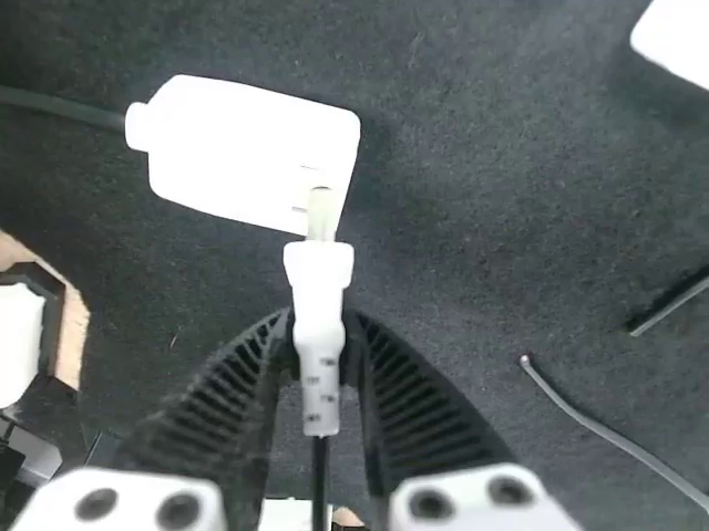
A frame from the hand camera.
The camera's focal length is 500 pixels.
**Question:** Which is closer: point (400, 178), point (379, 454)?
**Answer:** Point (379, 454)

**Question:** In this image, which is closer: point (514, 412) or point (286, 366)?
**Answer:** Point (286, 366)

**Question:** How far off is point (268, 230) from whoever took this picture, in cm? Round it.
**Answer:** Approximately 16 cm

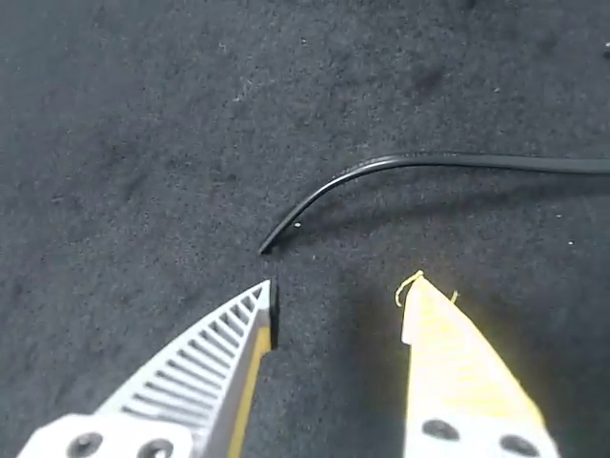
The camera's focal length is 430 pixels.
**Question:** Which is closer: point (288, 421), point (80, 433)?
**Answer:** Point (80, 433)

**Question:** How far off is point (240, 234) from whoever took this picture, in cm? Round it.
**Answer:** Approximately 17 cm

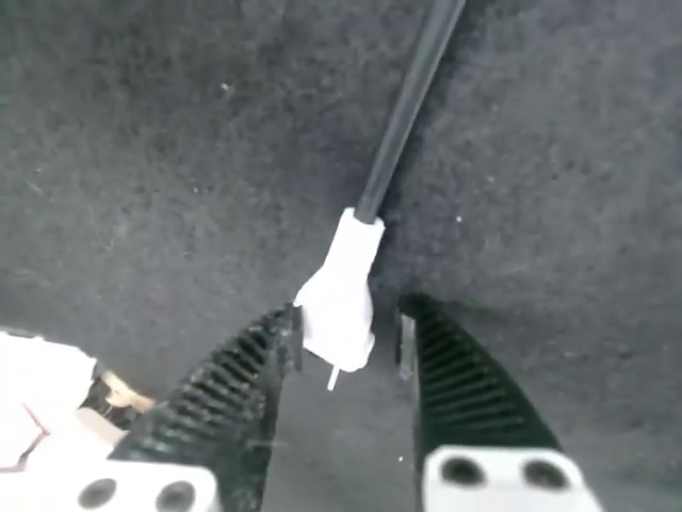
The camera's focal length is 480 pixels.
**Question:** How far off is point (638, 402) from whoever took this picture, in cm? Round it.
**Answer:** Approximately 12 cm

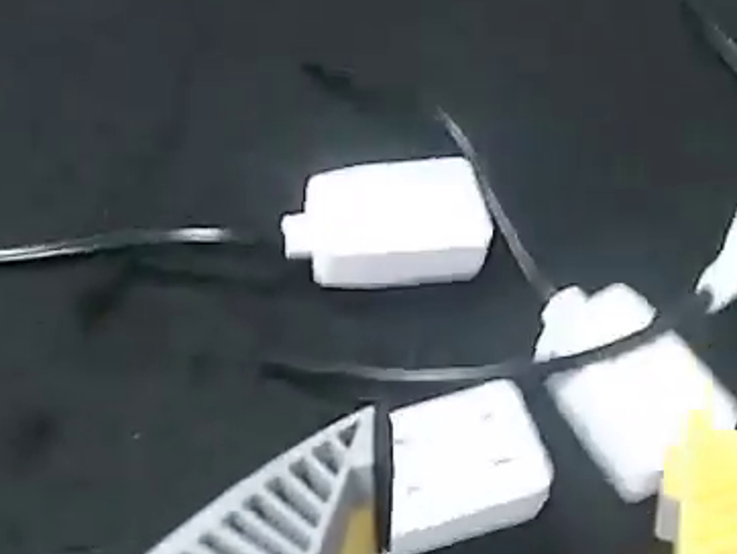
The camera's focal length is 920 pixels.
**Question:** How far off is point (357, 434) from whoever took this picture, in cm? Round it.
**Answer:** Approximately 12 cm

